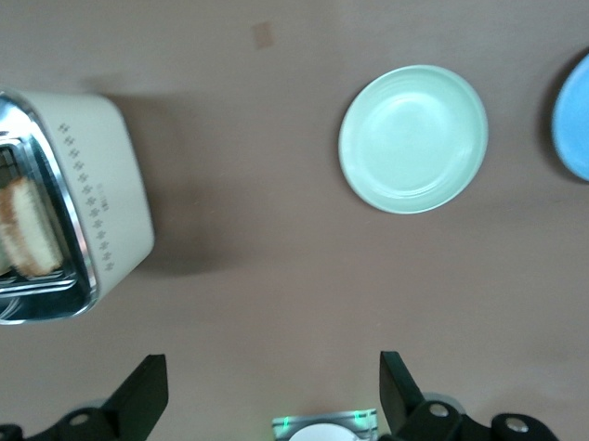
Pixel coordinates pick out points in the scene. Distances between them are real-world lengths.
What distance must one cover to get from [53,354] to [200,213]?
1.274ft

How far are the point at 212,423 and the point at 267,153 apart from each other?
52.1cm

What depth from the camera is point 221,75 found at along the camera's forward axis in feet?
1.610

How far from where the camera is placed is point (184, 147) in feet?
1.708

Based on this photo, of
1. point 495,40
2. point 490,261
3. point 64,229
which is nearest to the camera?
point 64,229

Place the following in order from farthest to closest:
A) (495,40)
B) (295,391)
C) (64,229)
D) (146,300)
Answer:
1. (295,391)
2. (146,300)
3. (495,40)
4. (64,229)

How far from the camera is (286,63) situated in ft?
1.587

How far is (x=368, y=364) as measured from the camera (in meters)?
0.626

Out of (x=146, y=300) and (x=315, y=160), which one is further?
(x=146, y=300)

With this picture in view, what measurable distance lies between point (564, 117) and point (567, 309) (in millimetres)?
315

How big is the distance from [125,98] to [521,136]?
559mm

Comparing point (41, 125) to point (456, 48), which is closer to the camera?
point (41, 125)

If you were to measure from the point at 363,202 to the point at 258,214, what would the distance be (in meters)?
0.159

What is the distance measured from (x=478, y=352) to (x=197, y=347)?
0.488 m

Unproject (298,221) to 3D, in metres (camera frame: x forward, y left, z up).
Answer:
(0.550, -0.006, -0.002)

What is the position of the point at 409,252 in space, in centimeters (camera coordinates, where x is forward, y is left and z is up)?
(56.0, -18.0, -5.0)

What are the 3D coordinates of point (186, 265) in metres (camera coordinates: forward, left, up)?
(0.578, 0.173, -0.073)

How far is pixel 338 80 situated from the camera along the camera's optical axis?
1.602ft

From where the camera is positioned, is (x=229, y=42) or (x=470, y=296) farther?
(x=470, y=296)

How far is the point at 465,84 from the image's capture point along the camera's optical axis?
1.539 ft

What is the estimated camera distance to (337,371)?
24.89 inches

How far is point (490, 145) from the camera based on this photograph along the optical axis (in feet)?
1.667

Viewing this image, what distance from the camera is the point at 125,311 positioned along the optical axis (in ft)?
1.986
